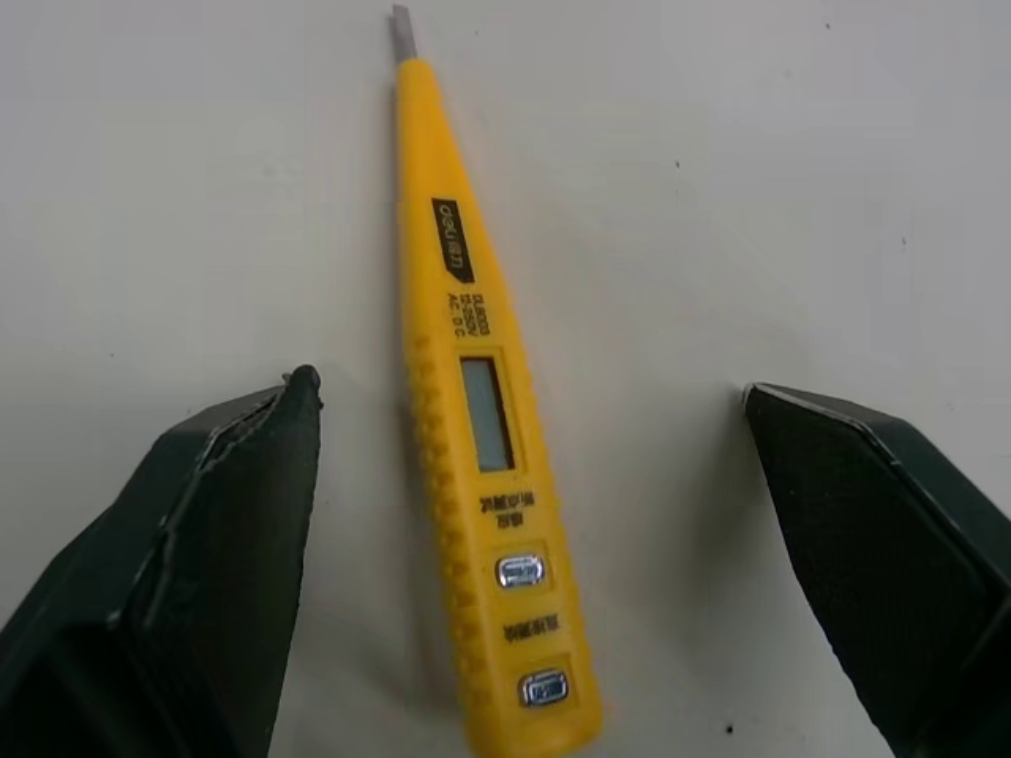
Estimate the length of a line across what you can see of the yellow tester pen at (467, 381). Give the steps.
Actual size ≈ 1.8 cm
Edges: (412, 393), (527, 370)
Size in pixels = √((527 − 412)² + (393 − 370)²) = 117 px
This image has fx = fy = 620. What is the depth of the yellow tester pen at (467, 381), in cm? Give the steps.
Depth = focal length × actual size ÷ size in pixels = 620 × 1.8 ÷ 117 = 9.5 cm
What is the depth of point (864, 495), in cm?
7.0
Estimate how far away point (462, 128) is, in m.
0.113
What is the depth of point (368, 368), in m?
0.100
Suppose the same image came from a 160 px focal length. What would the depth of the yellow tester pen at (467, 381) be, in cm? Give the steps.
Depth = focal length × actual size ÷ size in pixels = 160 × 1.8 ÷ 117 = 2.5 cm
